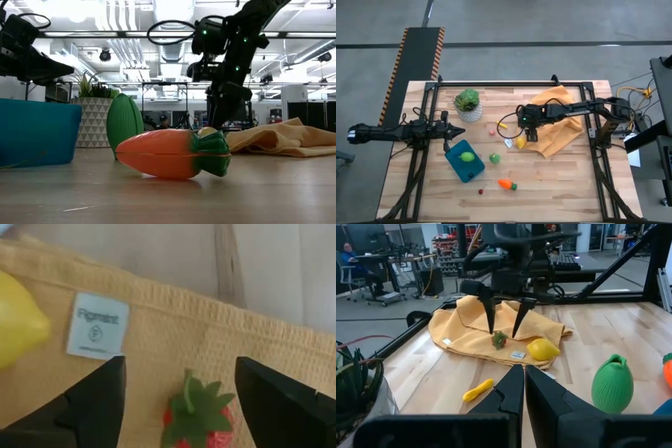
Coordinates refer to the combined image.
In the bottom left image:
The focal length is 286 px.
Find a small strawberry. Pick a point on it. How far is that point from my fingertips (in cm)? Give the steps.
Where the fingertips would meet: at (188, 367), depth ≈ 10.9 cm
Small strawberry: at (197, 425), depth ≈ 13.4 cm
Ahead = object depth - fingertip depth = 13.4 - 10.9 = 2.5 cm
Right of the fingertips ≈ 0.7 cm
Down from the fingertips ≈ 3.2 cm
Total distance = √(ahead² + right² + down²) = √(2.5² + 0.7² + 3.2²) = 4.1 cm
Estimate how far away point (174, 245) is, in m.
0.155
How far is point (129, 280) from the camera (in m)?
0.137
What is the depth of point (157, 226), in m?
0.154
